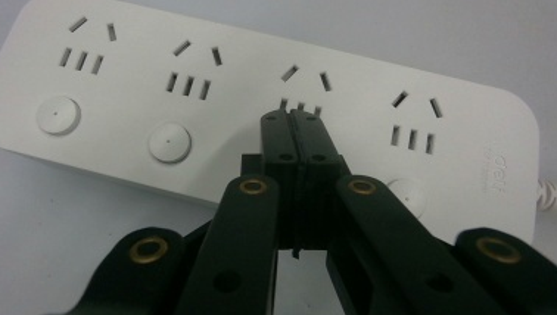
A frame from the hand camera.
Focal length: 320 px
Q: How much further from the camera does point x=192, y=44 appear to be than point x=295, y=140? No need to be exact.
A: Point x=192, y=44 is farther by 3 centimeters.
Q: Tell me the distance from the viewpoint to point x=509, y=86. No need to be exact.
A: I'd say 16 centimeters.
Q: I want to know how far point x=71, y=214 is from the camera. No need to be exact.
A: 14 centimeters.
Q: What's the distance to point x=497, y=249 from the camera position? No need to be exact.
A: That's 6 centimeters.
Q: Depth of point x=445, y=187 from the viewer? No need to be exact.
A: 12 centimeters.
Q: I want to know how far point x=295, y=140 is from point x=71, y=214. No need to be exact.
A: Close to 11 centimeters.
